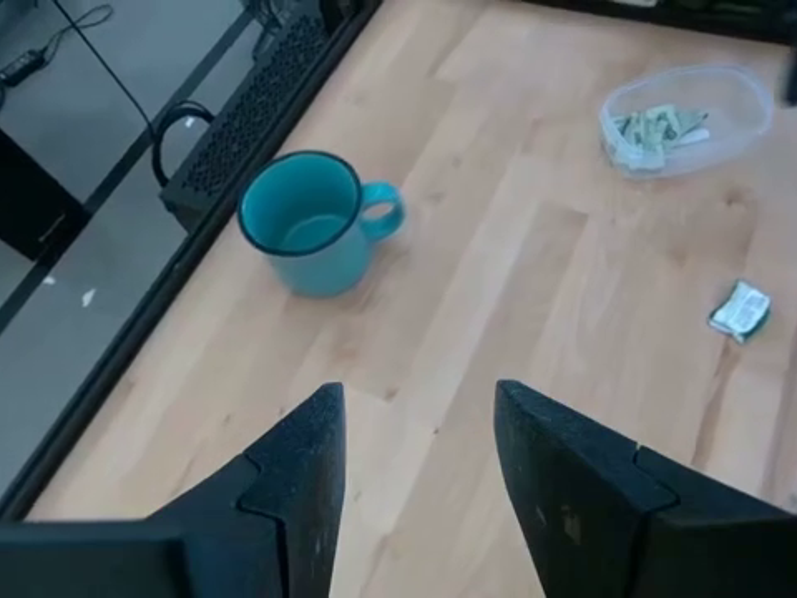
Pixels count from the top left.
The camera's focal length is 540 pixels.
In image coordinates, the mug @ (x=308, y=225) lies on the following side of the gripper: left.
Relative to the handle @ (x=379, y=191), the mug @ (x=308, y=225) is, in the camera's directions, 7.0 cm to the left, 2.2 cm down and 5.3 cm forward.
